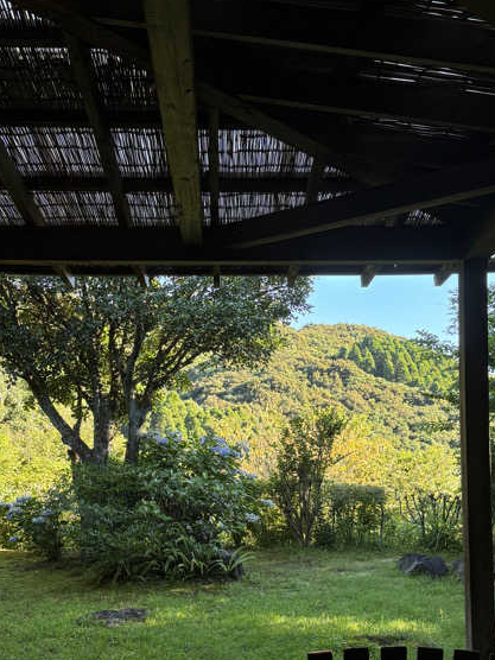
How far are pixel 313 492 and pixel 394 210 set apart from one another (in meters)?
7.82

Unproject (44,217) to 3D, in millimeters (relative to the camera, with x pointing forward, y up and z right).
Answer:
(4371, 602, -1102)

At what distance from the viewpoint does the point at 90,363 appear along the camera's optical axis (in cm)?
1081

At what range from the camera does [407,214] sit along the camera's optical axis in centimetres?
436

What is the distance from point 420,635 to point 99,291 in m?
6.00

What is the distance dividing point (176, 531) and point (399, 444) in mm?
11011

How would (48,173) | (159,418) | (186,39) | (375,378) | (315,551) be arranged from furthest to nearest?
1. (375,378)
2. (159,418)
3. (315,551)
4. (48,173)
5. (186,39)

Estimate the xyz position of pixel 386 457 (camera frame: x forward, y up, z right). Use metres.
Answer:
(11.93, -1.92, 2.07)

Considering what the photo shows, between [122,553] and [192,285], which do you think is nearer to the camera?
[122,553]

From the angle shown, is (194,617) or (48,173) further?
(194,617)

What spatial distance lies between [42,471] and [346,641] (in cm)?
713

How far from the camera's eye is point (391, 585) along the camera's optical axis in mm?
8457

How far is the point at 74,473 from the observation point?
9.87m

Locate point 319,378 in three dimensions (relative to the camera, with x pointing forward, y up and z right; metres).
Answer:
(22.36, -1.37, 2.01)

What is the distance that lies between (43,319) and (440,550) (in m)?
6.00

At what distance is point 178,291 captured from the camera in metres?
10.7

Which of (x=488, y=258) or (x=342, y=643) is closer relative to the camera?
(x=488, y=258)

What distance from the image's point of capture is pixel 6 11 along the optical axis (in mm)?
2837

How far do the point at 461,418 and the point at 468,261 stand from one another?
2.81 feet

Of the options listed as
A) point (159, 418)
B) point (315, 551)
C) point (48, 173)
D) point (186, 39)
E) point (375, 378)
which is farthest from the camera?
point (375, 378)

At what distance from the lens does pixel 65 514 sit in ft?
31.3

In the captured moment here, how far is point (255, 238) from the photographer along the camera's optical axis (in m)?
4.31

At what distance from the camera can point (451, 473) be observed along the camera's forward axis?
11.5m
